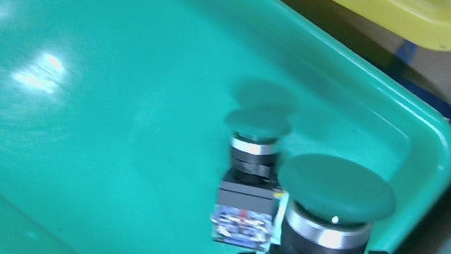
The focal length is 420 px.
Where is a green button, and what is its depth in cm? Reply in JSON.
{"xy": [336, 188], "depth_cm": 13.4}
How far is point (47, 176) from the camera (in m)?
0.292
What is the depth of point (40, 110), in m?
0.282
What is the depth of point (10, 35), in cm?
27.5
